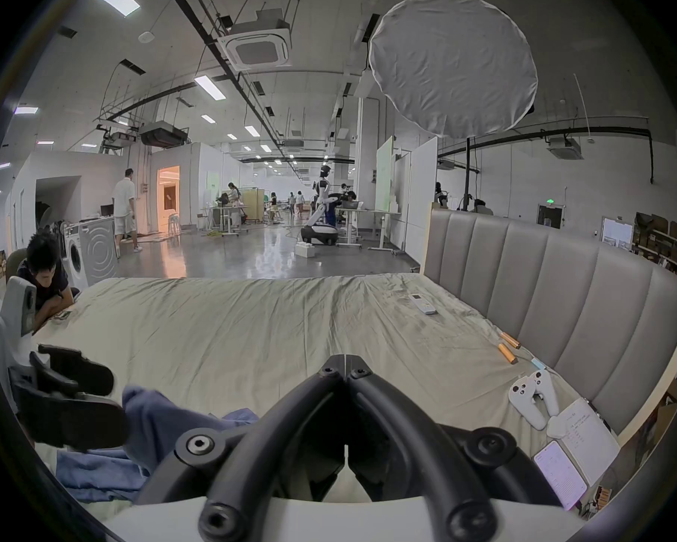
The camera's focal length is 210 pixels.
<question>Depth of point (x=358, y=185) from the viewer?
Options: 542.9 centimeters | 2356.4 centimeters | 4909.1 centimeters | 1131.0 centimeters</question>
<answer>542.9 centimeters</answer>
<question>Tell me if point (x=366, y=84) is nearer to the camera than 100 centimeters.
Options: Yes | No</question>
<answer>No</answer>
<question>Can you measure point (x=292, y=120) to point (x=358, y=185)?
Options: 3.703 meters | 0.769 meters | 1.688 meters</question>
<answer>3.703 meters</answer>
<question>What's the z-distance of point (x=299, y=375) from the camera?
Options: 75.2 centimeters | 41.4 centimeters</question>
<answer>41.4 centimeters</answer>
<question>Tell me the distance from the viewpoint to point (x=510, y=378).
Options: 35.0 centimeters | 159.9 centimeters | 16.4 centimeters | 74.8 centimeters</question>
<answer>35.0 centimeters</answer>
